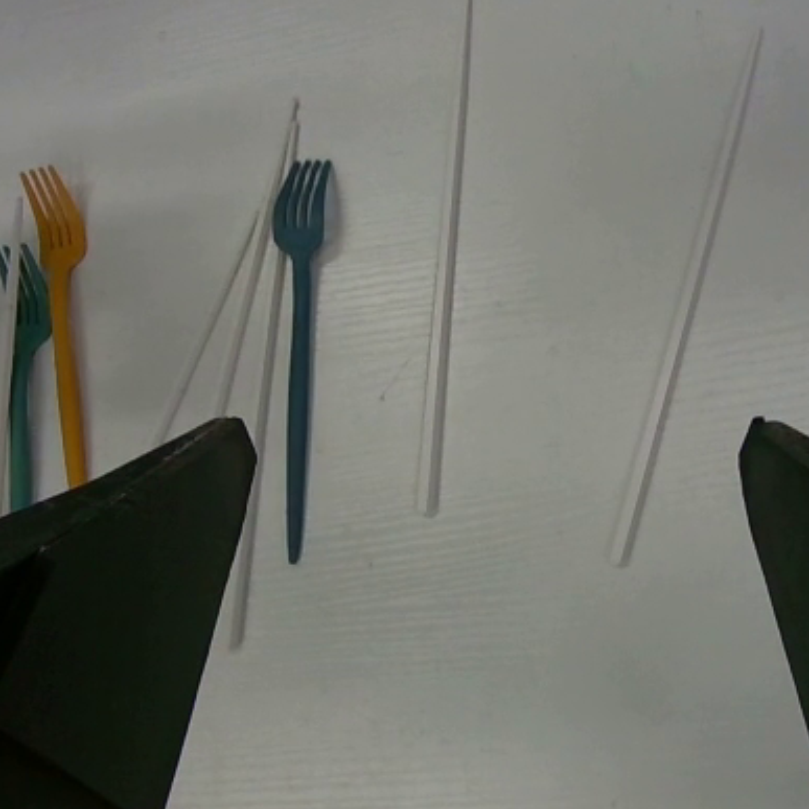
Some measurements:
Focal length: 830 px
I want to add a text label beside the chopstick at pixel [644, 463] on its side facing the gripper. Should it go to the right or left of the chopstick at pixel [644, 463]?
Left.

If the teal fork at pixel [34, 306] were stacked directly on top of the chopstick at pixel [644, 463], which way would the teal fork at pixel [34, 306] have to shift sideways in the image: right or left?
Right.

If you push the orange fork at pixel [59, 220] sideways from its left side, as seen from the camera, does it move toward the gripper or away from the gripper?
Toward the gripper.

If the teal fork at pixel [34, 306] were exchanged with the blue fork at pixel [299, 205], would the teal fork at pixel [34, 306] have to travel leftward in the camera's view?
No.

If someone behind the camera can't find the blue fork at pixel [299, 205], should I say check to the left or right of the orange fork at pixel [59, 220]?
Right.

